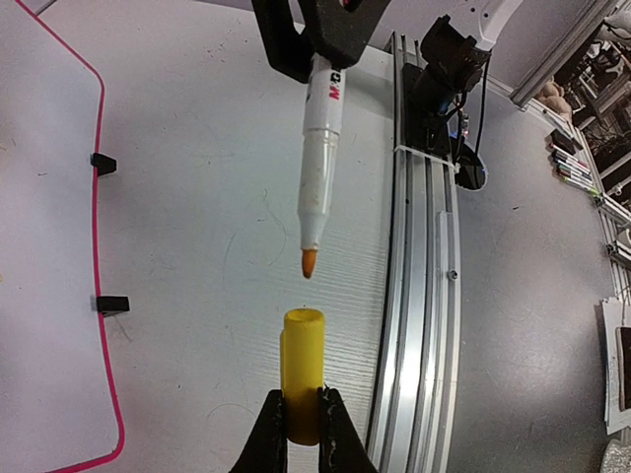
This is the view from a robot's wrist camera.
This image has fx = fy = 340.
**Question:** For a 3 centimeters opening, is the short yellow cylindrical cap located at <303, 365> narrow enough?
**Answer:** Yep.

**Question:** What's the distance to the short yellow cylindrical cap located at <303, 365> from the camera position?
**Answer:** About 3.2 inches.

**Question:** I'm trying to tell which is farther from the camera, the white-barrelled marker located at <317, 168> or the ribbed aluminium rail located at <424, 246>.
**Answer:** The ribbed aluminium rail, by depth.

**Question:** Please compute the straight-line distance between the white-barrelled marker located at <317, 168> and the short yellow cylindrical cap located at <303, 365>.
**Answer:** About 2.0 inches.

